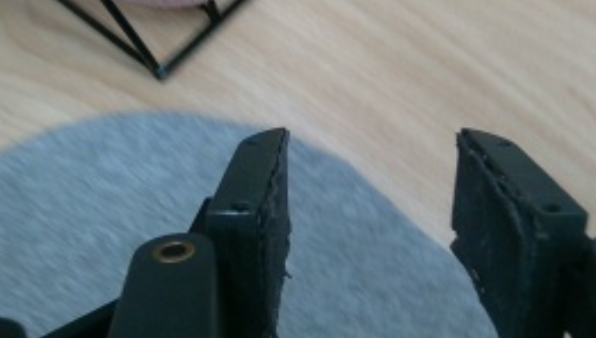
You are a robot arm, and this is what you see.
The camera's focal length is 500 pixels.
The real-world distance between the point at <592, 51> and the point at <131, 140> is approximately 18.6 cm.
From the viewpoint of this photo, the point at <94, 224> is 16.5 cm away.
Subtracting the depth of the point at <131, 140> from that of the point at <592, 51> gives 2.8 cm.
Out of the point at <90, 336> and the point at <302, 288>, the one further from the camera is the point at <302, 288>.
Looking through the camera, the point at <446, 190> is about 17.7 cm away.
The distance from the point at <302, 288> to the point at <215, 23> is 10.8 cm.
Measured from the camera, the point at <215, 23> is 19.8 cm away.
